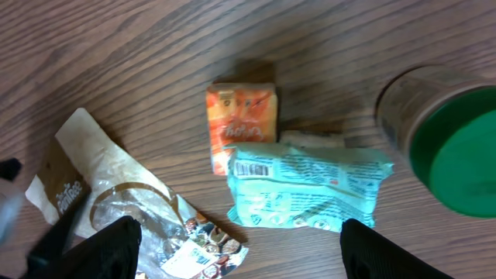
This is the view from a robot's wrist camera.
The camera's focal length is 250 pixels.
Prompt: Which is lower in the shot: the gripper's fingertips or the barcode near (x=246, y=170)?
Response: the gripper's fingertips

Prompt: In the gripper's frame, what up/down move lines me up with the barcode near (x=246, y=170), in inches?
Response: 1.1 down

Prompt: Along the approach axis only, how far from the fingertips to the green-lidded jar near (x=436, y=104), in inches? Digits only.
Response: 2.4

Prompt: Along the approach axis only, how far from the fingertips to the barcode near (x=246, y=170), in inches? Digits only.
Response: 3.5

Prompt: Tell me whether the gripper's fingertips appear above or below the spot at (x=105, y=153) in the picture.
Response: below

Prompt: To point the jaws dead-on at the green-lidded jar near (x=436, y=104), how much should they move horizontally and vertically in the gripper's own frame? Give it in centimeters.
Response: 10.4 to the right; 3.2 up

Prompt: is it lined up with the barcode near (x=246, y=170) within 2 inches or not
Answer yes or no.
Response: yes

